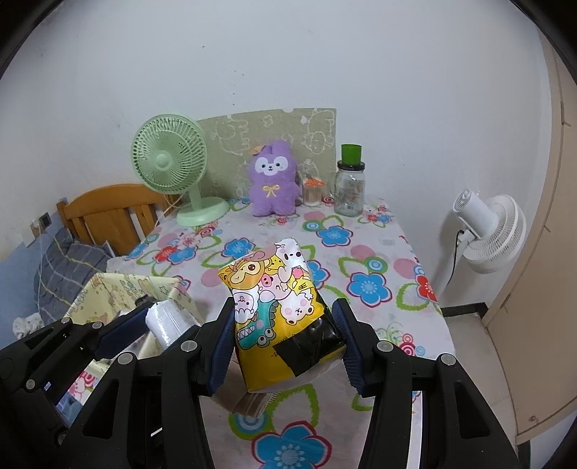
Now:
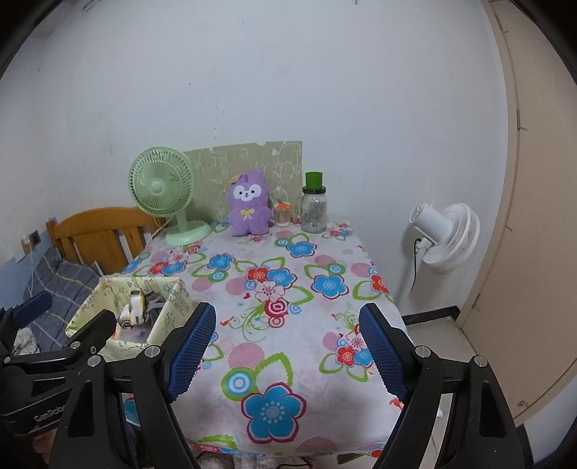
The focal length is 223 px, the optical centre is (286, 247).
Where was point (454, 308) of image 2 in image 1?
[481, 305]
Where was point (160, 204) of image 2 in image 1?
[167, 180]
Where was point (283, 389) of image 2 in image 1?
[306, 429]
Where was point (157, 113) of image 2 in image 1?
[167, 80]
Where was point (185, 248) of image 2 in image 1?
[198, 230]
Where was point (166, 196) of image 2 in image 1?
[173, 170]
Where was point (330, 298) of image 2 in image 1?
[370, 306]
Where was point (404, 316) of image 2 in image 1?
hidden
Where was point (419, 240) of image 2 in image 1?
[462, 232]
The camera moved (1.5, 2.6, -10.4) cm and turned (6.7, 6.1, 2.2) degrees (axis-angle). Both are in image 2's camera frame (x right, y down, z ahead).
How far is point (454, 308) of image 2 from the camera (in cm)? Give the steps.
Match in image 1: (481, 305)
Lens distortion: too large to triangulate
Depth ≈ 115.2 cm
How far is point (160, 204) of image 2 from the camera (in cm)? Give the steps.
Match in image 1: (167, 180)
Lens distortion: too large to triangulate
Depth ≈ 57.1 cm
